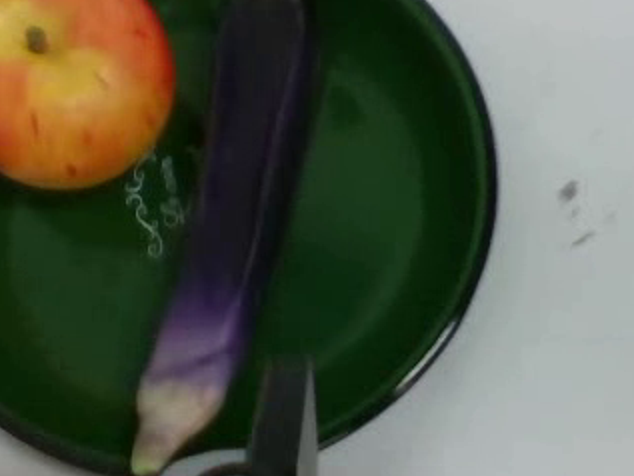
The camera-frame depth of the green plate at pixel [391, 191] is 18 inches.
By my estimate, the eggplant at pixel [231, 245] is 17 inches from the camera.
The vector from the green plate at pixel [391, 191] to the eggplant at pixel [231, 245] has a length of 3 inches.
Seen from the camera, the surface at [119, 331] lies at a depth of 18 inches.
